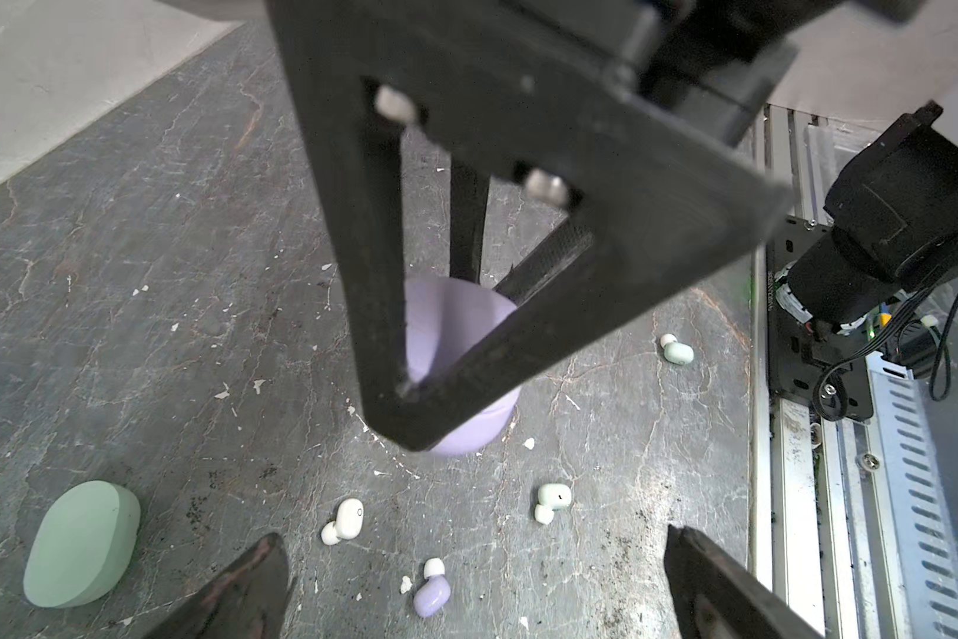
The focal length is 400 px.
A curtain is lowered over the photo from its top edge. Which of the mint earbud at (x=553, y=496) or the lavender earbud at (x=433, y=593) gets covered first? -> The mint earbud.
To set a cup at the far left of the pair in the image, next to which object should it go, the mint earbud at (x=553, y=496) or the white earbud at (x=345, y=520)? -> The white earbud.
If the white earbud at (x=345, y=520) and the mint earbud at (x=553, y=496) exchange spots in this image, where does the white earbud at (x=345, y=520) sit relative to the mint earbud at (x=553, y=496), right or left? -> Right.
